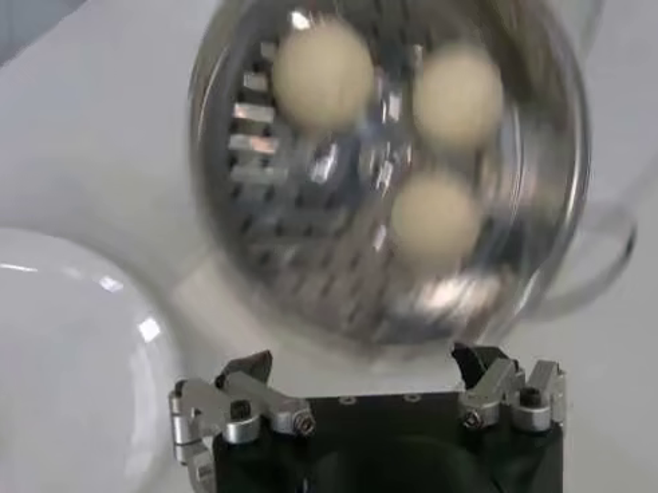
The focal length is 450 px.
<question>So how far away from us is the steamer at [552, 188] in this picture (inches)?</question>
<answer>13.5 in.</answer>
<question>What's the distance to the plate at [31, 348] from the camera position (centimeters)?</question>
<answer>43.7 cm.</answer>
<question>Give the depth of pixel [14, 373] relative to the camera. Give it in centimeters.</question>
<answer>43.5 cm.</answer>
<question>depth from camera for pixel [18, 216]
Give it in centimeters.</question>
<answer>43.0 cm.</answer>
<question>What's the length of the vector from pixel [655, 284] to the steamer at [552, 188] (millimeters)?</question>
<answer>357 mm.</answer>
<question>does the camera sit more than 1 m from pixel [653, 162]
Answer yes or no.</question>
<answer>No.</answer>
